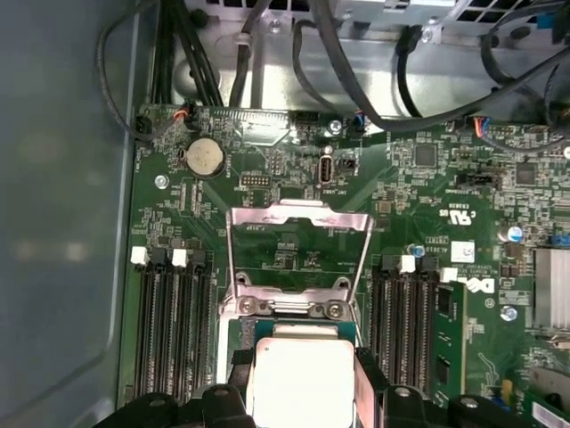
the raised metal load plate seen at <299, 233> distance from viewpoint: 194 mm.
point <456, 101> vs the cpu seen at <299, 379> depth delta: 67 mm.
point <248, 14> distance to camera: 211 mm.
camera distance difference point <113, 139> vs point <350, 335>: 25 mm.
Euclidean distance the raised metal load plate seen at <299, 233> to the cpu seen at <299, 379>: 76 mm.
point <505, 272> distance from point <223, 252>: 155 mm.
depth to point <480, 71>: 216 mm.
